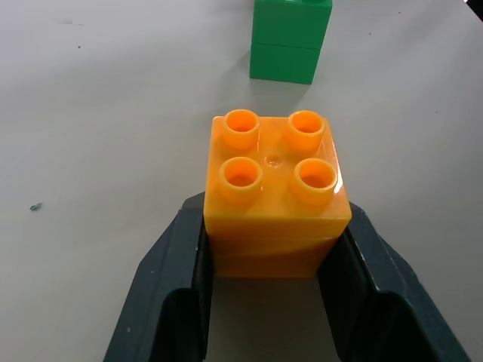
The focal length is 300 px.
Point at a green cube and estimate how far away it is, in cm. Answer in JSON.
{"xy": [290, 38], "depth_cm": 12.9}
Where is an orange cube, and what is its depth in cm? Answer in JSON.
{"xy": [275, 189], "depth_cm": 6.9}
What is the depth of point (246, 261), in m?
0.080
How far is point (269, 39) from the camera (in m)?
0.131
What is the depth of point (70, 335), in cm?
8.1
